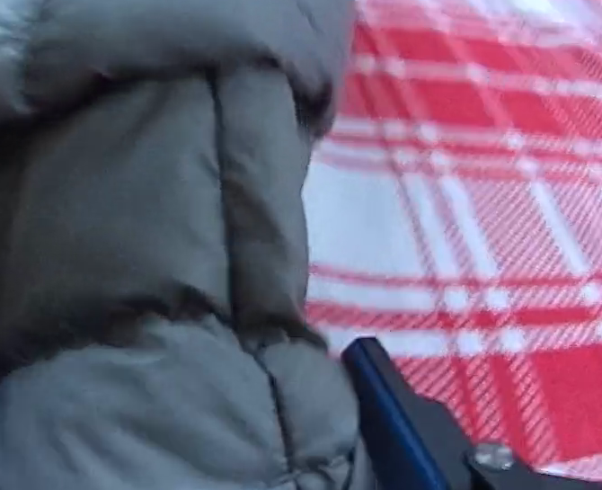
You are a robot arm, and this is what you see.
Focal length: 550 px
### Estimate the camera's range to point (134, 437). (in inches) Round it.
Somewhere near 3 in.

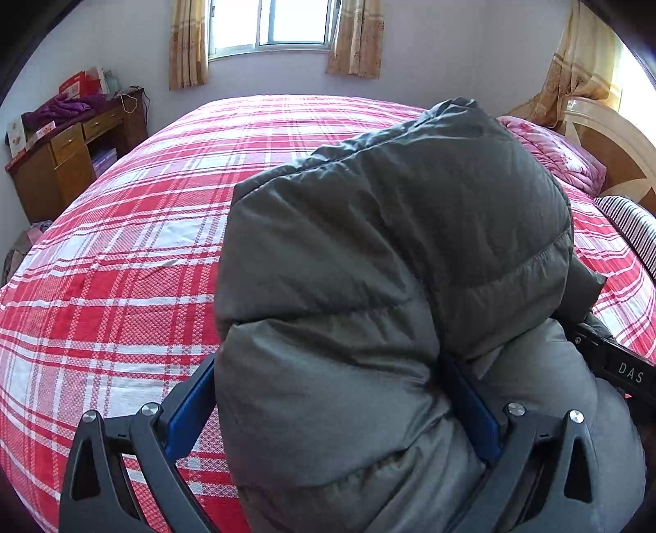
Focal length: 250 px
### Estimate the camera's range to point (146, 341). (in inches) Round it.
Somewhere near 5 in.

